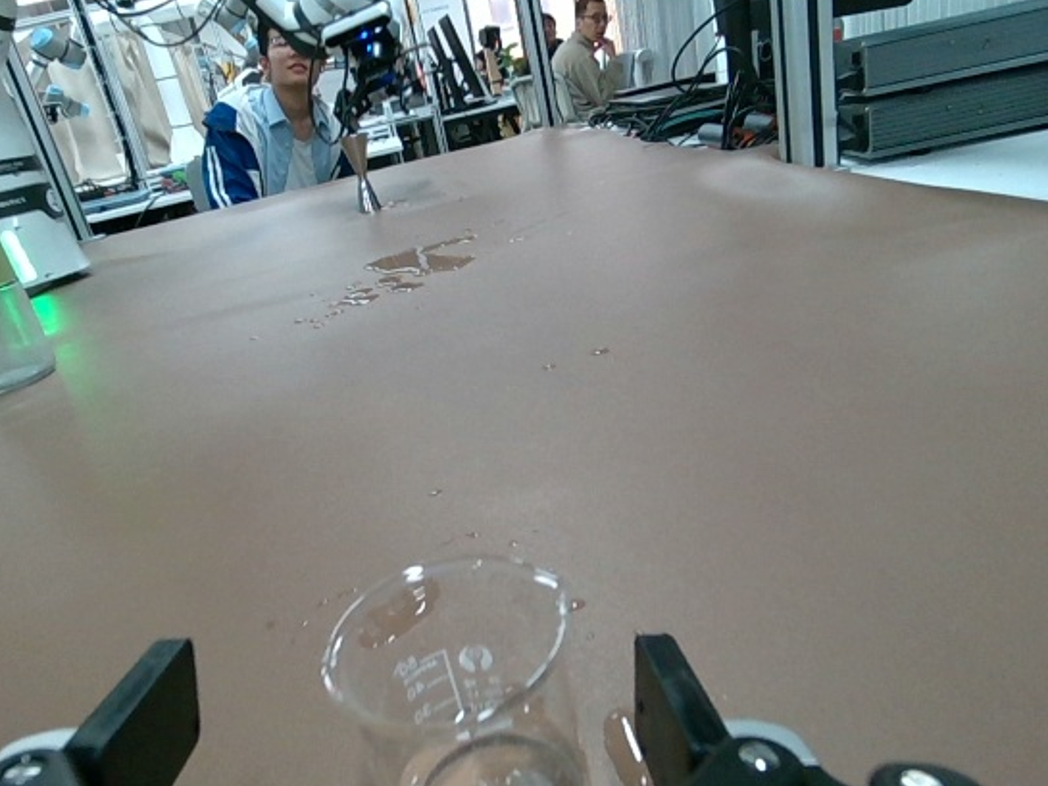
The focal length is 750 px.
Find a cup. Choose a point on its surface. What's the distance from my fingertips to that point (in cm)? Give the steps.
Where the fingertips would meet: pixel (419, 644), depth ≈ 16.4 cm
Cup: pixel (445, 658), depth ≈ 22.8 cm
Forward = object depth - fingertip depth = 22.8 - 16.4 = 6.4 cm
Right of the fingertips ≈ 0.4 cm
Down from the fingertips ≈ 2.8 cm
Straight-line distance = √(forward² + right² + down²) = √(6.4² + 0.4² + 2.8²) = 7.0 cm
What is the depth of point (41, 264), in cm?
110.7
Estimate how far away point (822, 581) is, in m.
0.224
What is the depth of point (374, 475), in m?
0.349
